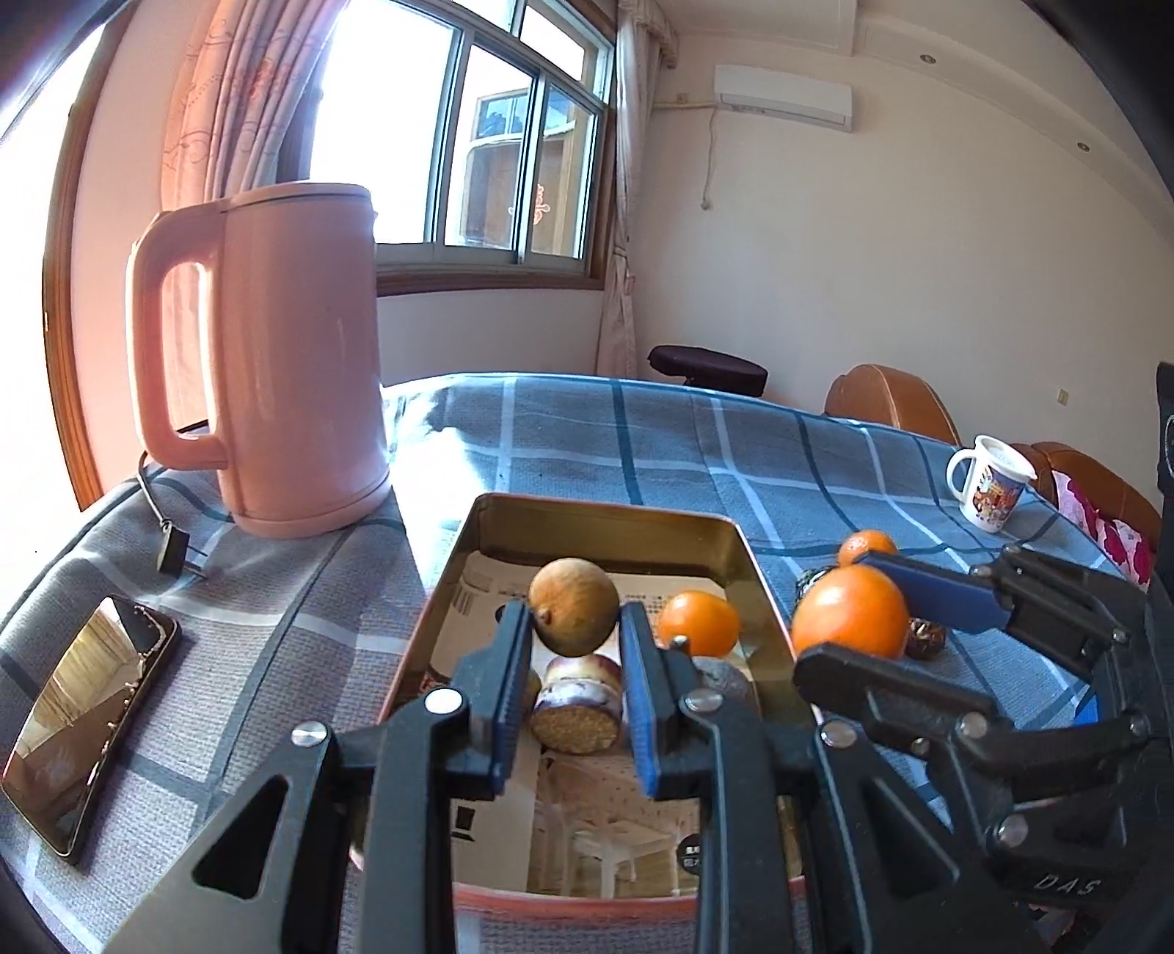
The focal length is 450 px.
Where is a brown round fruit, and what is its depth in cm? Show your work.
Position in the image: (572, 597)
Edge pixels: (561, 558), (589, 652)
Apparent size = √((589 − 561)² + (652 − 558)²) = 98 px
True size ≈ 2.7 cm
Depth = focal length × true size ÷ apparent size = 450 × 2.7 ÷ 98 = 12.4 cm
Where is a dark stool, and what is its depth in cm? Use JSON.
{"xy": [703, 369], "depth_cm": 196.9}
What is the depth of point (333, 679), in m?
0.169
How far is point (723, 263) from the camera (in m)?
2.181
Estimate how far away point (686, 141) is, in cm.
191.8
